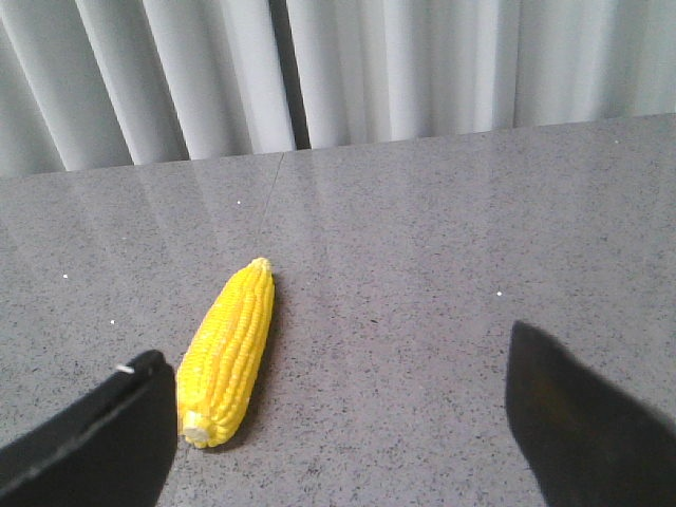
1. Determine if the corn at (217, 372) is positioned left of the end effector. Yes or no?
yes
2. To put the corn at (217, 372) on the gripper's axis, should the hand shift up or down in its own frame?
Move the gripper down.
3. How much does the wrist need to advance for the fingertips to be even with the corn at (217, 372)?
Around 18.4 cm to go.
